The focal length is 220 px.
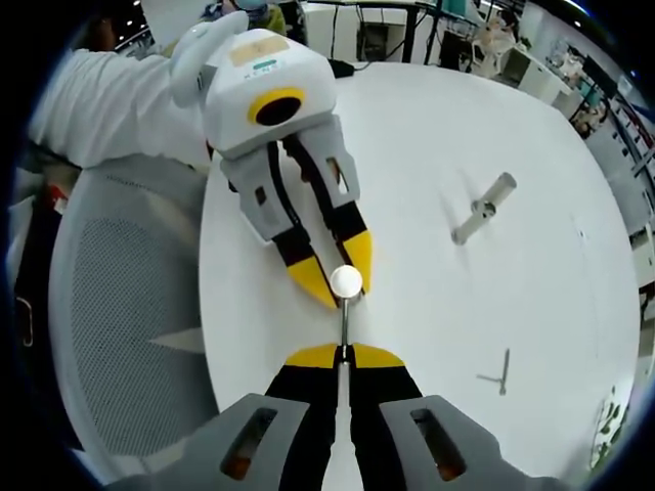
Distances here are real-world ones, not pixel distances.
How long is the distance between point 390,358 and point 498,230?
0.698ft

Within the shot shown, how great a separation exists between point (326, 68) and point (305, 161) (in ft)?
0.23

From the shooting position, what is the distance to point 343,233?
146 millimetres

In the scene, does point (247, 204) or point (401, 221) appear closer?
point (247, 204)

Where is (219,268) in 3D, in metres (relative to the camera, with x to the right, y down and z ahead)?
(-0.120, 0.020, 0.197)

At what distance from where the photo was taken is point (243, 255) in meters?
0.20

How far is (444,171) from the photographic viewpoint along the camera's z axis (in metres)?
0.23

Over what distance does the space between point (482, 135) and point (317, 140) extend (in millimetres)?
305

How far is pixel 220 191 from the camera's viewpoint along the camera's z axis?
22.9 centimetres

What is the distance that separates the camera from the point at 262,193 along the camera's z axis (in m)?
0.13

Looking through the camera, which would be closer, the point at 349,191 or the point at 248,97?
the point at 248,97

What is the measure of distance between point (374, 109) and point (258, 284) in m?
0.28

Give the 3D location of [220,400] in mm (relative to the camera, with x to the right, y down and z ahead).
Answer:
(-114, 148, 150)

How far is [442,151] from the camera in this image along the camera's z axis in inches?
9.49

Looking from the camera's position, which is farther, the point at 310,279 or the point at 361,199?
the point at 361,199

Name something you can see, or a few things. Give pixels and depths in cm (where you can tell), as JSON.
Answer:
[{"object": "spare cotter pin", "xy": [503, 371], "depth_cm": 14.9}, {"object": "thin cotter pin", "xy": [345, 325]}]

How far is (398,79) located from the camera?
31.3 centimetres

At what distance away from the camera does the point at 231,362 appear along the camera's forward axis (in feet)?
0.54
